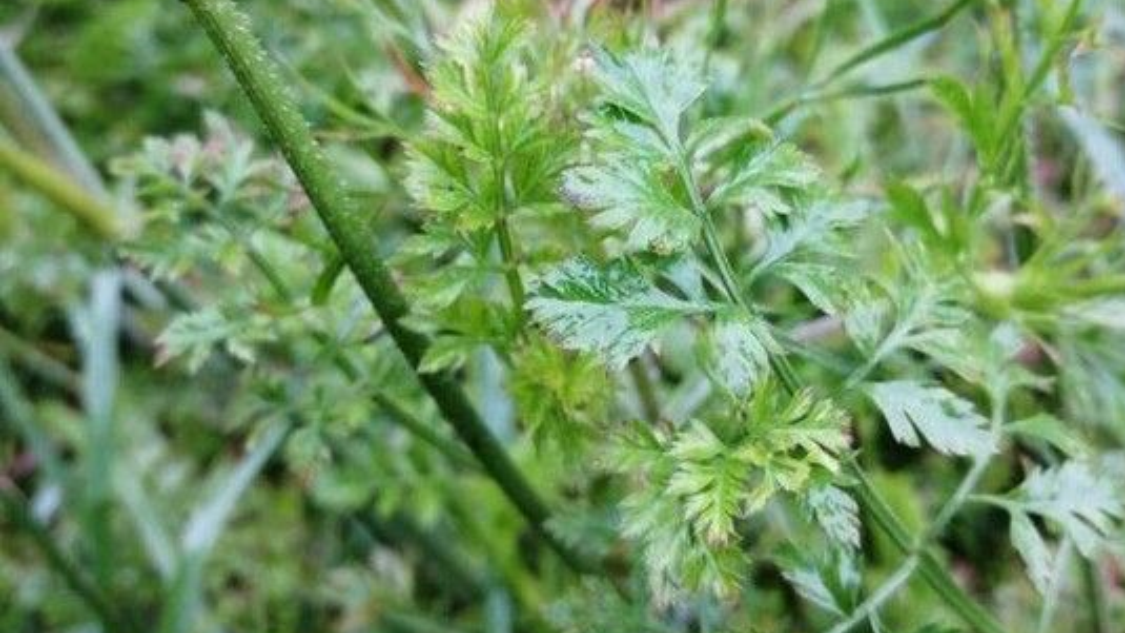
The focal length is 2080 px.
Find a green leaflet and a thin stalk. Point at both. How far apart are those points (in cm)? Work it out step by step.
Green leaflet: pixel (606, 308), depth ~ 22.7 cm
Thin stalk: pixel (861, 478), depth ~ 24.2 cm
Gap in the image plane ~ 3.6 cm
Depth gap = 24.2 - 22.7 = 1.5 cm
Straight-line distance = sqrt(gap in the image plane**2 + depth gap**2) = sqrt(3.6**2 + 1.5**2) = 3.9 cm
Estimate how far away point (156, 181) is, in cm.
28.0
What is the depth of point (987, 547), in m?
0.349
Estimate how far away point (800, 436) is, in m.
0.229
